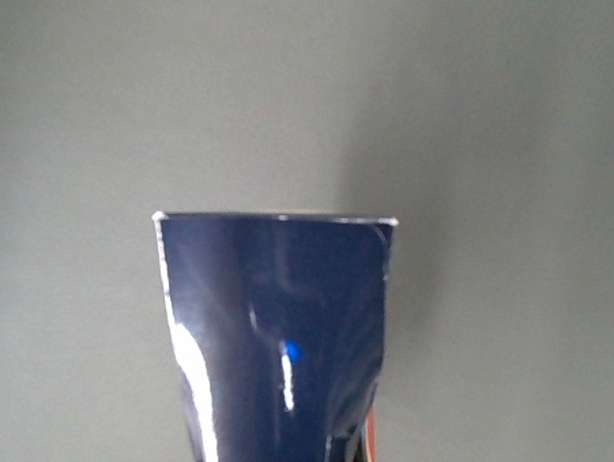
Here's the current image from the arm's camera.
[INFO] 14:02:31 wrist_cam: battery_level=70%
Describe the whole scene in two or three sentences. A shiny, dark blue object with a straight top edge rises from the bottom of the view and narrows towards the lower end. Behind it is a plain grey surface with a soft shadow to the right. A small strip of red and white shows beside the object near the bottom edge.
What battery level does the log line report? The log line reports a battery level of 70%.
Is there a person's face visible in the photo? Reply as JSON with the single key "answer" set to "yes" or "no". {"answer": "no"}
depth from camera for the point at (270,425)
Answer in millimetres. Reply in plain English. Its depth is about 112 millimeters.
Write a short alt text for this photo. A glossy dark blue object in front of a plain grey surface.
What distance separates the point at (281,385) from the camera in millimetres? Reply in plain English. Estimated at 112 millimeters.
